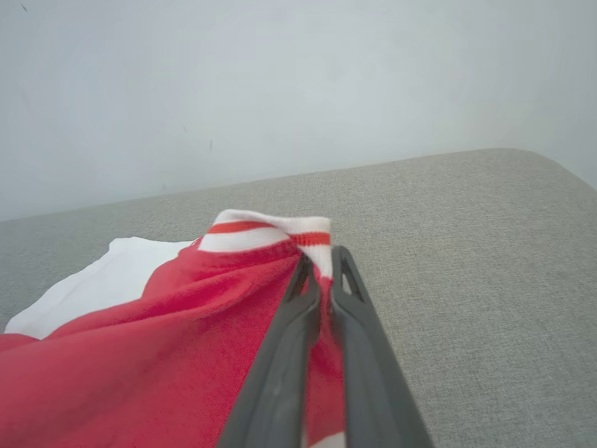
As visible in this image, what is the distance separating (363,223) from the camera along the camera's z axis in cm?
30.0

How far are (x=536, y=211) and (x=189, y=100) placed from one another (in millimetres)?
529

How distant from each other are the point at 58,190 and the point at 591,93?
102.9 centimetres

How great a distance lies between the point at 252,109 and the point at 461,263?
43.7 cm

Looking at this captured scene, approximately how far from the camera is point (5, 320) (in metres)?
0.28

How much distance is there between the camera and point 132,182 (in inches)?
24.64

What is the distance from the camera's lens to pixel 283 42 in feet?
1.59

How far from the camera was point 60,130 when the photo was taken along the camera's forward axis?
0.57 m

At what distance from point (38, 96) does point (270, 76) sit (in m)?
0.38

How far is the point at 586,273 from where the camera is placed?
0.21m

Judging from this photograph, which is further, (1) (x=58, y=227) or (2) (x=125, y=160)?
(2) (x=125, y=160)

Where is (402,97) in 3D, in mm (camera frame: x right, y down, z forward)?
(179, -220, 521)

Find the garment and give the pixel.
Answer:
[143, 348]

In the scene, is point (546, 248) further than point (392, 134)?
No

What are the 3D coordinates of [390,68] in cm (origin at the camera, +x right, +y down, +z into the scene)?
(15.1, -25.6, 49.7)

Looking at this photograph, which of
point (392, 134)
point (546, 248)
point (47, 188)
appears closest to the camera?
point (546, 248)

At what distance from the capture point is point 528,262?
228 millimetres

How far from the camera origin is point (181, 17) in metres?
0.47
